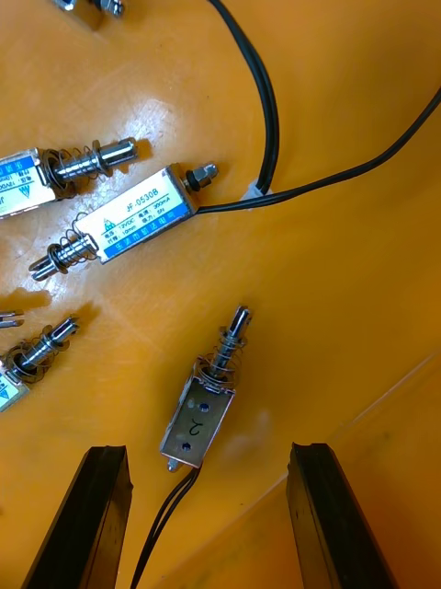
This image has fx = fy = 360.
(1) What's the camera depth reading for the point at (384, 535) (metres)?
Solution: The distance from the camera to the point at (384, 535) comes out to 0.090 meters.
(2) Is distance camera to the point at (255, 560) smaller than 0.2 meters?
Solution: yes
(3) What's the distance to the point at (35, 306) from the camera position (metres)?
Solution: The point at (35, 306) is at a depth of 0.118 meters.
